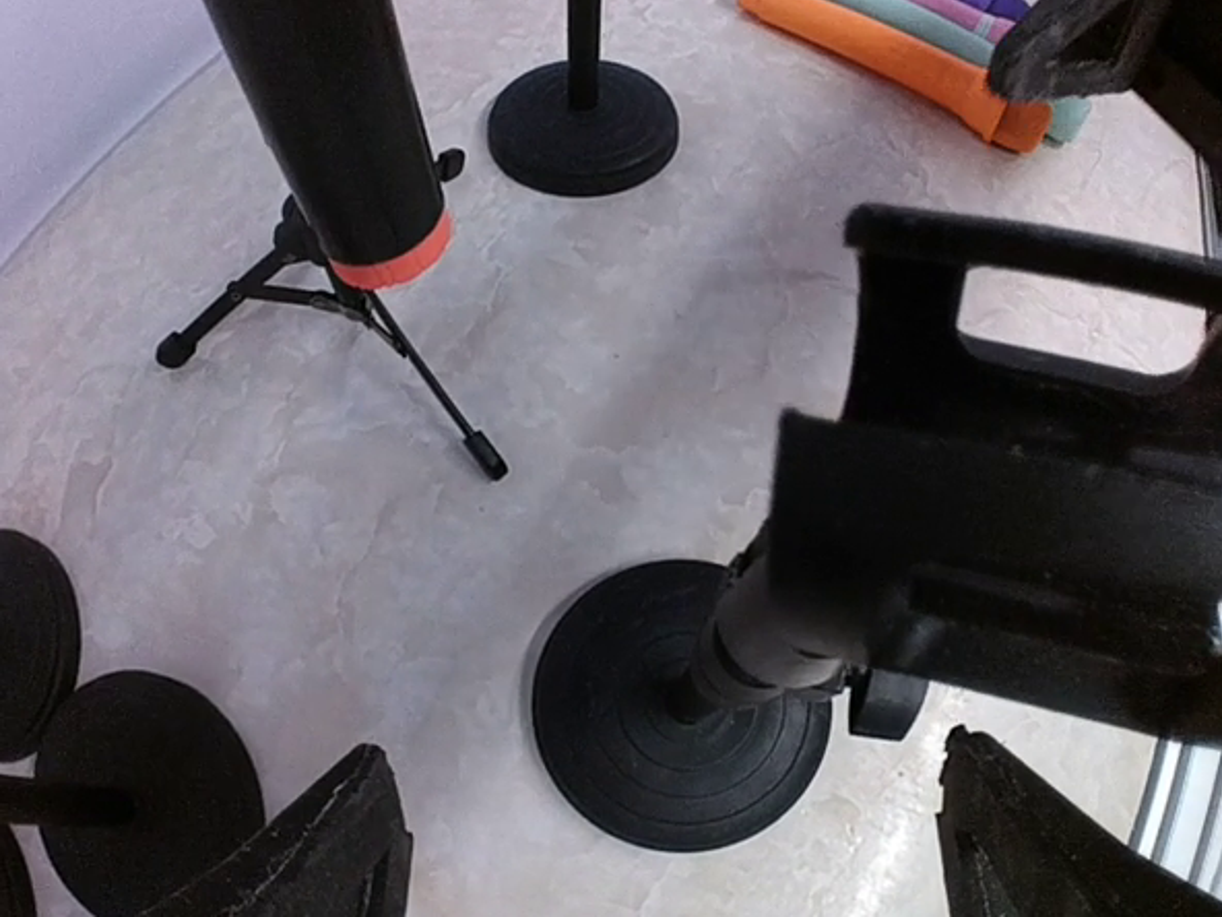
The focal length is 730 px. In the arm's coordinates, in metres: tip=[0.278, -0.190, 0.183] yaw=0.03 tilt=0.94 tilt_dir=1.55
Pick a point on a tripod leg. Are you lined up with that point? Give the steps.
Tripod leg: at (176, 348)
Where the gripper would land, going straight down: (638, 778)
Error right in the picture ≈ -0.227 m
Error up in the picture ≈ 0.176 m
Picture right, in the arm's axes = (cos(yaw), sin(yaw)) = (cos(0.03), sin(0.03)) = (1.000, 0.030)
Picture up, in the arm's axes = (-sin(yaw), cos(yaw)) = (-0.030, 1.000)
Move = error right × picture right + error up × picture up = -0.227 × (1.000, 0.030) + 0.176 × (-0.030, 1.000) = (-0.232, 0.169) m
Target = tip + move = (0.278, -0.190) + (-0.232, 0.169) = (0.046, -0.021) m
Distance to move = √((-0.232)² + 0.169²) = 0.287 m
Lined up (within 0.02 m)? 0.287 ≥ 0.02, so no
